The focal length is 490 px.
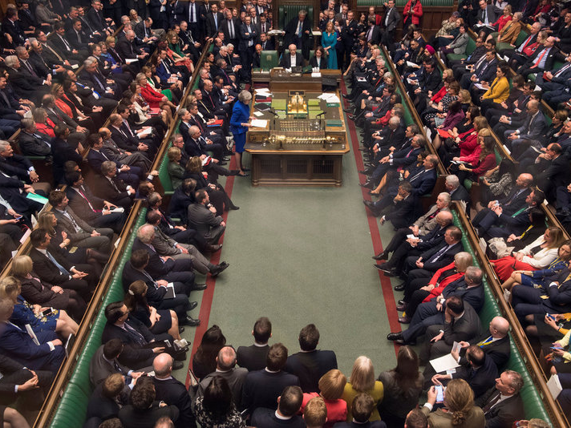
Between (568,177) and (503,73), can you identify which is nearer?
(568,177)

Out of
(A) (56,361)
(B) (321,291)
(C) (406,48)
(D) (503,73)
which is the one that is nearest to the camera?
(A) (56,361)

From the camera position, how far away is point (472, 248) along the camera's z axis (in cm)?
530

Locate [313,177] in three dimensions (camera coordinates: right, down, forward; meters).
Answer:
(0.48, -0.61, 8.21)

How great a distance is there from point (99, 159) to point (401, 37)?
10.6 meters

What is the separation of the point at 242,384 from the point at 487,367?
1959 mm

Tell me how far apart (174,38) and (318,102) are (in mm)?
4078

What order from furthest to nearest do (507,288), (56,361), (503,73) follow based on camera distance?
1. (503,73)
2. (507,288)
3. (56,361)

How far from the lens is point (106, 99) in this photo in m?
8.76

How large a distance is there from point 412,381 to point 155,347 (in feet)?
7.63

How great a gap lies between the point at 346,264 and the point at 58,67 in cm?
637

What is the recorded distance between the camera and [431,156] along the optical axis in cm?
661

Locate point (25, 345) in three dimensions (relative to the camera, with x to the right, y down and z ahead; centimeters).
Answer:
(-211, 107, 403)

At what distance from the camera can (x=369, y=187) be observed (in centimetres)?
820

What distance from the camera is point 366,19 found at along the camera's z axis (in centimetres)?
1336

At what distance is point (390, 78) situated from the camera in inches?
369

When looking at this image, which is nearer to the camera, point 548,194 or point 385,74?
point 548,194

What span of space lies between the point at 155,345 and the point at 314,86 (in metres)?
7.18

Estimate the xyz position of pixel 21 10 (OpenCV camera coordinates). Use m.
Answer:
(-5.54, -4.26, 10.40)

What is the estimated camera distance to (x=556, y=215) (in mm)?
5745

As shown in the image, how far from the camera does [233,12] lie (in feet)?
40.2

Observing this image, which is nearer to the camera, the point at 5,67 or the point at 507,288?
the point at 507,288

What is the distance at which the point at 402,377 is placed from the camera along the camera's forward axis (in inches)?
147
